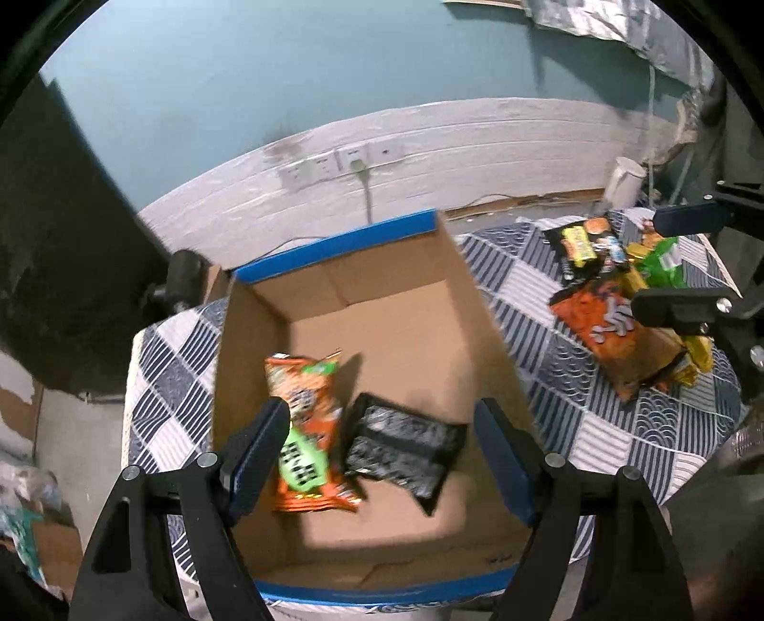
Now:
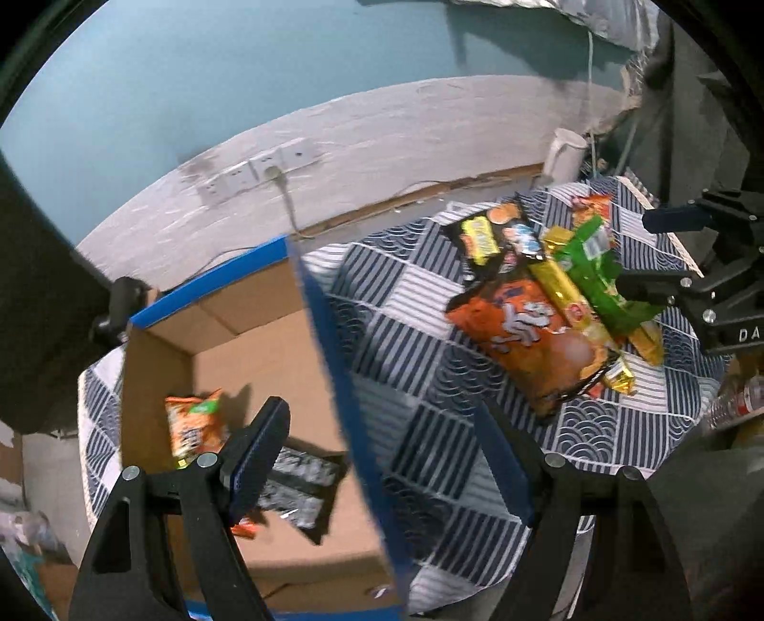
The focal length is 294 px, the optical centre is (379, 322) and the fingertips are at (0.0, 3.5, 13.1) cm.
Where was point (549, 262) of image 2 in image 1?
[632, 271]
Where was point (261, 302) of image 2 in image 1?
[386, 274]
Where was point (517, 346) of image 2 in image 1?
[612, 336]
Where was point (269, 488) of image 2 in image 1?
[387, 456]
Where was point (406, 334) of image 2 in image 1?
[519, 319]
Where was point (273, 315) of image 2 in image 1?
[391, 291]
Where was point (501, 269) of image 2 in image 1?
[602, 269]
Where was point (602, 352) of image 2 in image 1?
[675, 346]
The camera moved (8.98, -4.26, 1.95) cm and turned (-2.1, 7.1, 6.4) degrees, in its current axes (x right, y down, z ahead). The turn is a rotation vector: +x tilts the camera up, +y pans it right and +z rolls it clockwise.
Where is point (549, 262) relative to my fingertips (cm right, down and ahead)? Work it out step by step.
In image 1: (632, 271)
Lens distortion: too large to triangulate
Estimated depth ≈ 27.6 cm
Right of the camera ≈ 18.5 cm
Down from the camera ≈ -6.5 cm
Offset = (right, down, depth) − fingertips = (18.5, -6.5, 27.6) − (0.0, 3.5, 13.1) = (18.5, -10.0, 14.5) cm
If I closed now, would that point be between the fingertips? no
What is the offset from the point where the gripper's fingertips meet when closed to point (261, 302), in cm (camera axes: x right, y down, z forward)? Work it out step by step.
In image 1: (386, 274)
Lens distortion: too large to triangulate
Estimated depth ≈ 30.3 cm
Right of the camera ≈ -12.9 cm
Down from the camera ≈ -2.1 cm
Offset = (right, down, depth) − fingertips = (-12.9, -2.1, 30.3) − (0.0, 3.5, 13.1) = (-12.9, -5.6, 17.2) cm
If I closed now, would that point be between the fingertips? no
